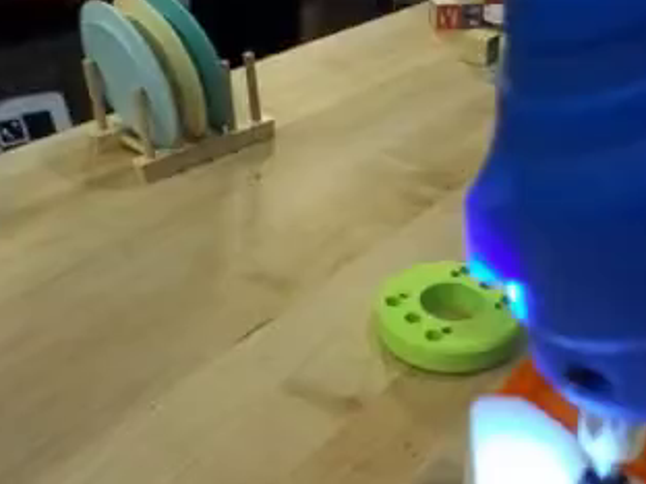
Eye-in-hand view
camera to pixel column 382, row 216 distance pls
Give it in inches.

22.2 inches

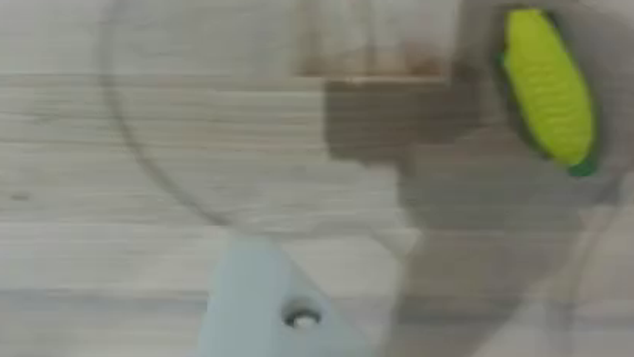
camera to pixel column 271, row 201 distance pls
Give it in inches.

13.6 inches

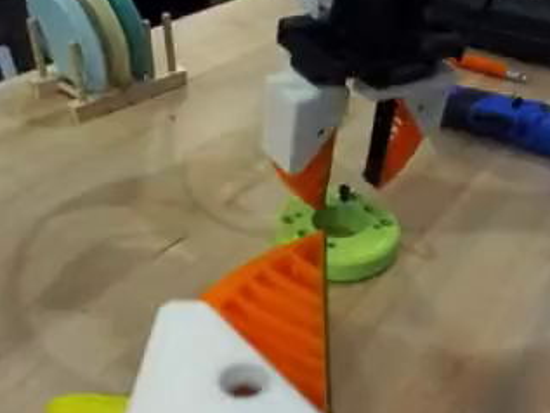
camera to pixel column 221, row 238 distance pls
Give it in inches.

18.2 inches

